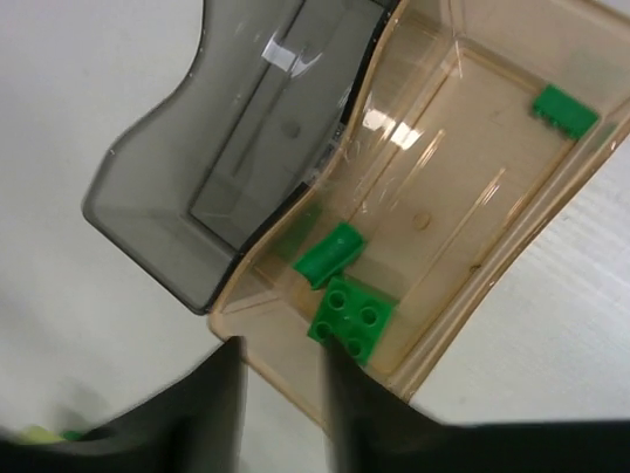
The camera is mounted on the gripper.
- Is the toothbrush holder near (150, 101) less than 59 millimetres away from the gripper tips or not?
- no toothbrush holder in view
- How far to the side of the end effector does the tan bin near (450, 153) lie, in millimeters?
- right: 72 millimetres
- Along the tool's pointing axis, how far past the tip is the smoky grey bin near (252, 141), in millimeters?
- roughly 131 millimetres
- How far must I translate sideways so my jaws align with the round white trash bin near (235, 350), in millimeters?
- not in the image
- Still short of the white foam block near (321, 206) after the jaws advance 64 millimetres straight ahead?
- not in this picture
